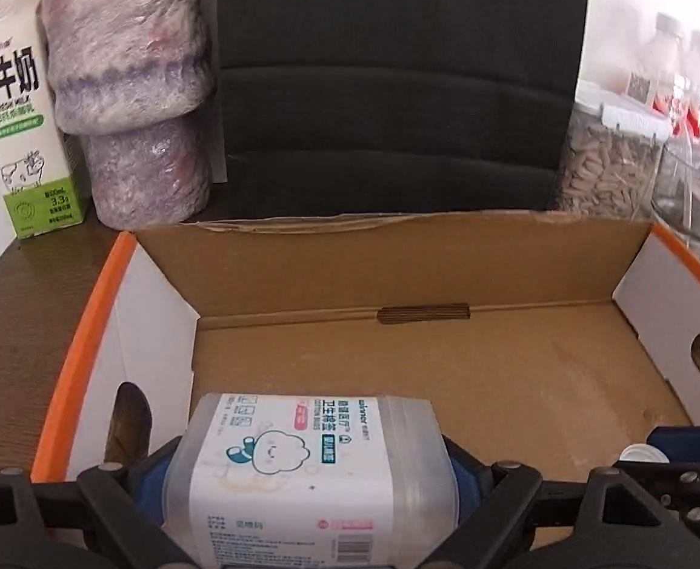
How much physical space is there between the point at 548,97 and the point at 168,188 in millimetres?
298

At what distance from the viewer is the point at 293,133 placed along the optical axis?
0.309m

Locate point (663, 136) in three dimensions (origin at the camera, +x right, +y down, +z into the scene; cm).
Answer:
(26.6, -13.1, 30.1)

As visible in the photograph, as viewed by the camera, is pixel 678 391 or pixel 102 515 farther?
pixel 678 391

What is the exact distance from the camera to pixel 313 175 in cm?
32.7

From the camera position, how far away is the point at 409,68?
285 mm

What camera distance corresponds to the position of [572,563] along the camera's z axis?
2.14 inches

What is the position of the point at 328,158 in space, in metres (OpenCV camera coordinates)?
(-0.014, -0.092, 0.321)

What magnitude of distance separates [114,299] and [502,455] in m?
0.194

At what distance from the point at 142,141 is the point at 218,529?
301 mm

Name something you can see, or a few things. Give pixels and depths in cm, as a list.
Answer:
- open cardboard box [436,264]: 24.8 cm

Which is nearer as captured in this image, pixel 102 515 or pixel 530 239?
pixel 102 515

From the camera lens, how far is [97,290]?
17.4cm

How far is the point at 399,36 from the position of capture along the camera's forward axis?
27.2cm

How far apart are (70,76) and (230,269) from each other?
196mm

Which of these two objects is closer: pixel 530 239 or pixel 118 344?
pixel 118 344

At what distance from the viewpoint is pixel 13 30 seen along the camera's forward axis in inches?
9.51

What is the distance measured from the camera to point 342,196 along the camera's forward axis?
338 millimetres
